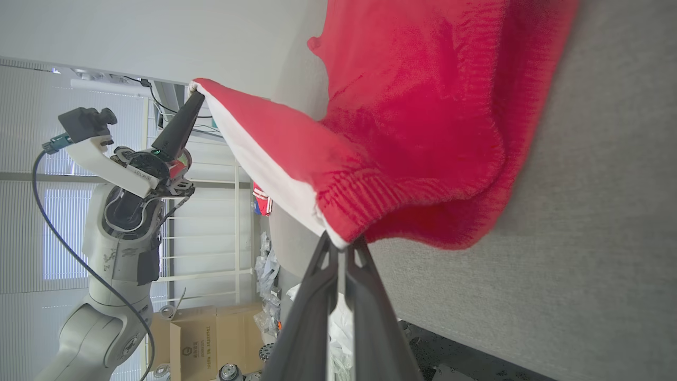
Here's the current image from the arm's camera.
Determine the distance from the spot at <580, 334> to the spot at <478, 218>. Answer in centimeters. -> 6.2 cm
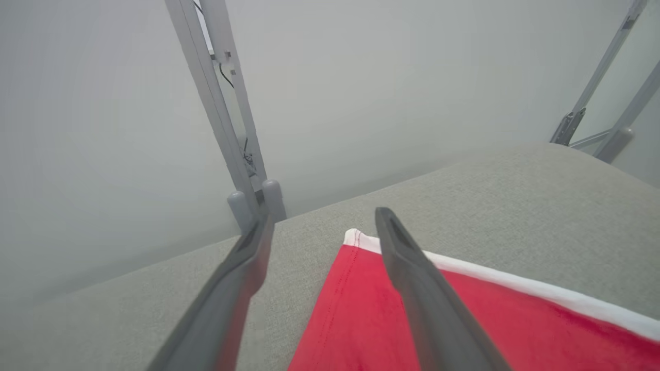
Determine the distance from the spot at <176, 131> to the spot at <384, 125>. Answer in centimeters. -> 42.3 cm
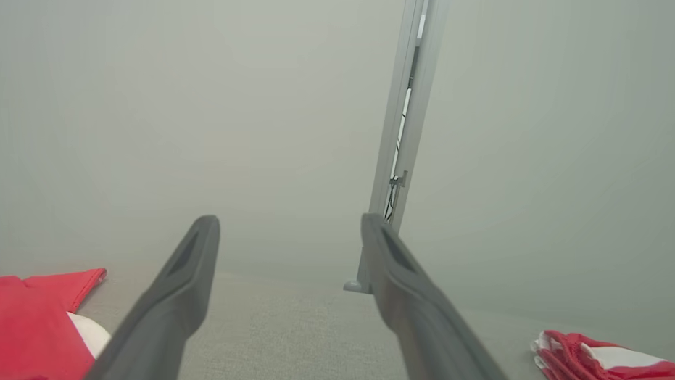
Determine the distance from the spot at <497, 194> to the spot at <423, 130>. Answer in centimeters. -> 19.9 cm
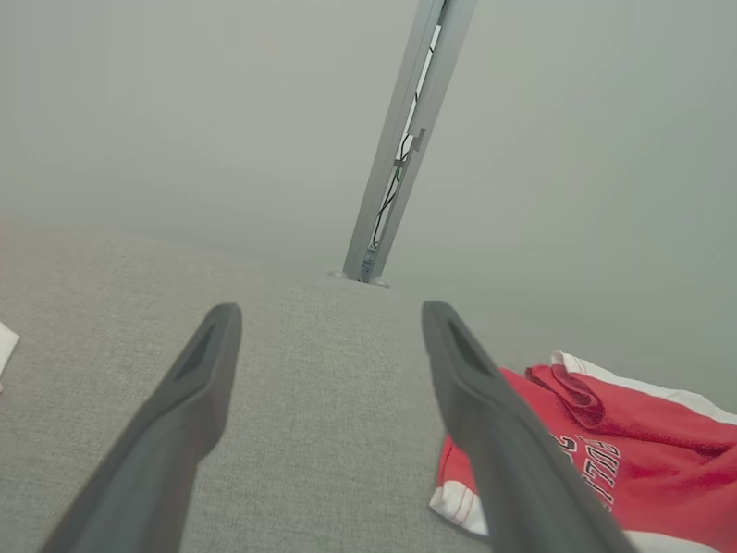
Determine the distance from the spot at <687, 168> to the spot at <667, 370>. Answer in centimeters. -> 39.9 cm
